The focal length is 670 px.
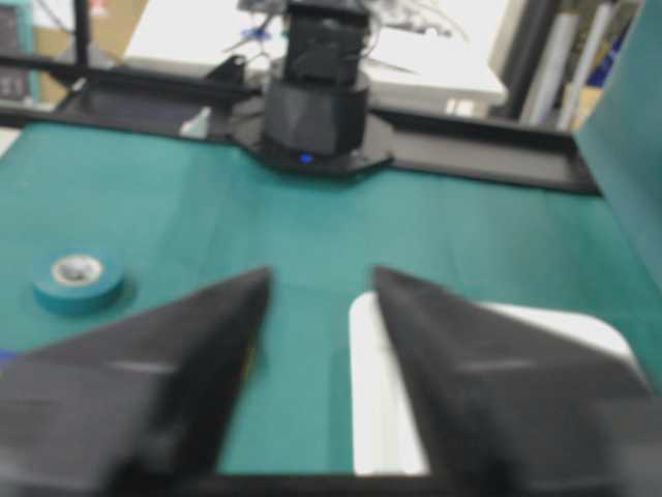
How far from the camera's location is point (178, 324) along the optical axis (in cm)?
10.8

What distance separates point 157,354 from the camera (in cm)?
9.5

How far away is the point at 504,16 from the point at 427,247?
266.4 cm

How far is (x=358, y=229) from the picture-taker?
69.0 centimetres

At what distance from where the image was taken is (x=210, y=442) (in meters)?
0.125

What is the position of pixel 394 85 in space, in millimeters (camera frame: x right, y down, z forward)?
(138, -348, 1359)

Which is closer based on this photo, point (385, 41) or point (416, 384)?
point (416, 384)

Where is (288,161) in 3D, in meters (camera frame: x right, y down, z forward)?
(-0.043, -0.109, 0.759)

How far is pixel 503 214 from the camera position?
2.508ft

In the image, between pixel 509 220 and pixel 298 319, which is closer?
pixel 298 319

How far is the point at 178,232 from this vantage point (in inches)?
25.08

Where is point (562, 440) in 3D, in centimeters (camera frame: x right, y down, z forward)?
(2.7, 2.1, 7.8)

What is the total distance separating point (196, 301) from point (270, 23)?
138.5 centimetres

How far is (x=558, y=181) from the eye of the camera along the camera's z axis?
2.791 ft

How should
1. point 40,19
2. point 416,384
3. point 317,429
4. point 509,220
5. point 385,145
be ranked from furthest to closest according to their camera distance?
point 40,19 > point 385,145 > point 509,220 > point 317,429 > point 416,384

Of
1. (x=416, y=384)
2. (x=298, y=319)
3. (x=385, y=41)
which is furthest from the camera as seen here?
(x=385, y=41)

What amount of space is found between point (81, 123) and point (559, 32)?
2.751m

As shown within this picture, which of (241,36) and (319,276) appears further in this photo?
(241,36)

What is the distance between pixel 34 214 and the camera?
0.625m

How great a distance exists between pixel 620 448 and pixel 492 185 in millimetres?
774

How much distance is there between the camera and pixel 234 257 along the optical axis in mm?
616

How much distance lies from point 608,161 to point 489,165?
14.8 cm

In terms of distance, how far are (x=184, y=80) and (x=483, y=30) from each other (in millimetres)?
2210
